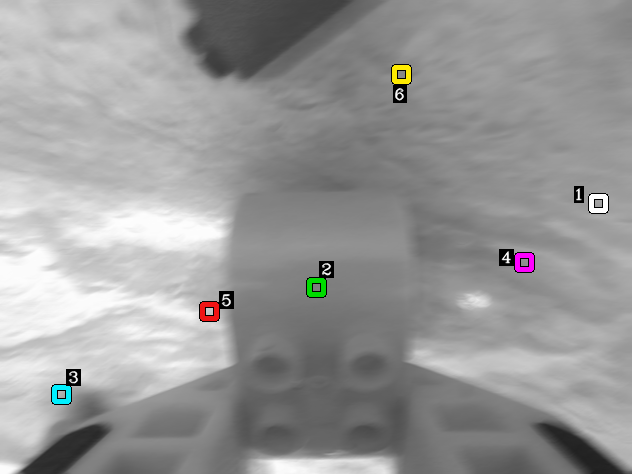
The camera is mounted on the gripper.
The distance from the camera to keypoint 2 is 66 mm.
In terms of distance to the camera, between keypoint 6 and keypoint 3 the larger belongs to keypoint 3.
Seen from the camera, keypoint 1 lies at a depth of 92 mm.
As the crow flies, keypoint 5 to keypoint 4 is 86 mm.
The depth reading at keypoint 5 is 111 mm.
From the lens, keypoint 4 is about 99 mm away.
